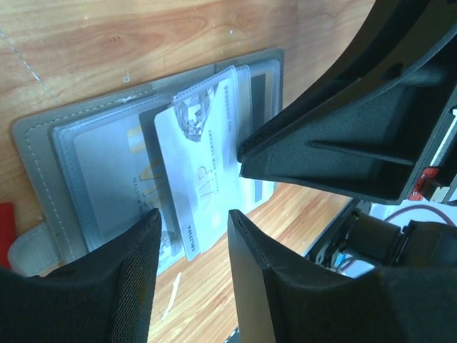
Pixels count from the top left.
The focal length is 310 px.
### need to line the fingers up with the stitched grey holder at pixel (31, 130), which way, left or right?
left

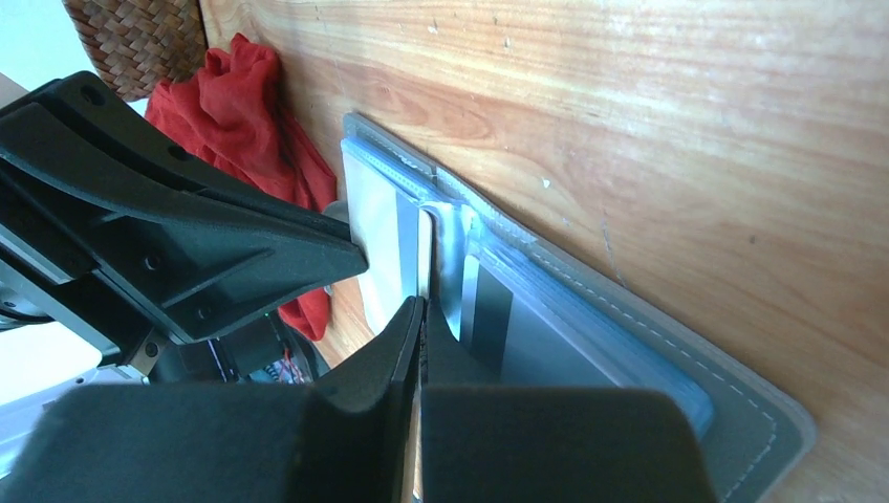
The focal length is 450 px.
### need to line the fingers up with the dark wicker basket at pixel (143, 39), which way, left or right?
left

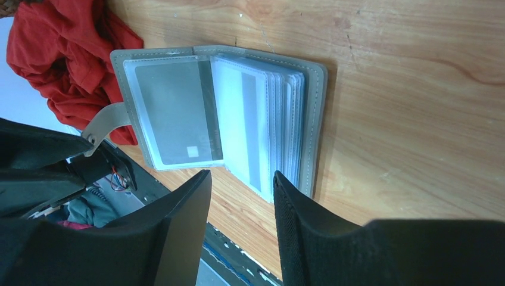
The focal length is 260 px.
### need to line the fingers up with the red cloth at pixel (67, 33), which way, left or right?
left

